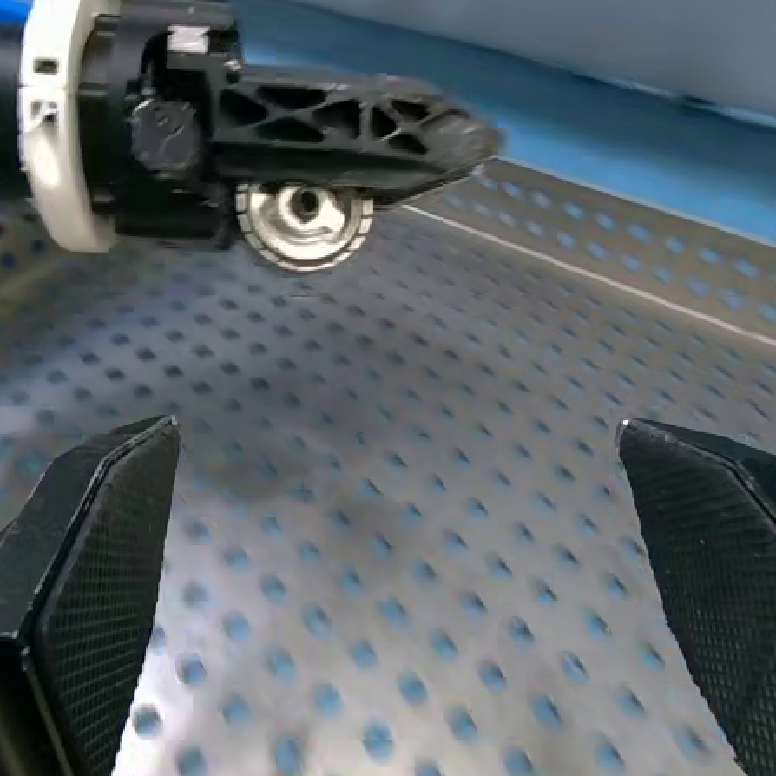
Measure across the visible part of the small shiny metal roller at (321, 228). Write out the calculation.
Real size: about 3.2 cm
Endpoints: (240, 228), (368, 228)
Size in pixels = 368 - 240 = 128 px
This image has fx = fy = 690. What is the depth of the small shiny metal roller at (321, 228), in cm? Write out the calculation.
Depth = focal length * real size / size in pixels = 690 * 3.2 / 128 = 17.2 cm
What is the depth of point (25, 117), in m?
0.15
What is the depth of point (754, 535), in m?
0.07
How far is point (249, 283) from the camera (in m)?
0.31
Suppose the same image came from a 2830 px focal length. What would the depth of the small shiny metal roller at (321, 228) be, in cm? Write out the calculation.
Depth = focal length * real size / size in pixels = 2830 * 3.2 / 128 = 70.8 cm
